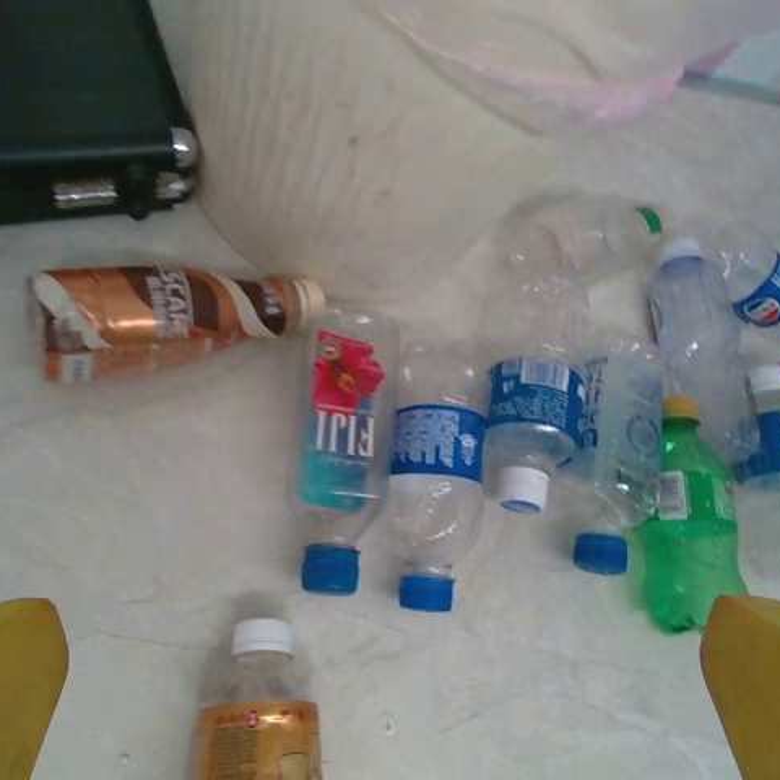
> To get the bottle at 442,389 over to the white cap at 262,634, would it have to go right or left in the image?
Left
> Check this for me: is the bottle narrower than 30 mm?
No
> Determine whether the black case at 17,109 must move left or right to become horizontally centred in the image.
Right
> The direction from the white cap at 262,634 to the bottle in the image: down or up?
Up
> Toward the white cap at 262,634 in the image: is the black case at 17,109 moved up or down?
Down
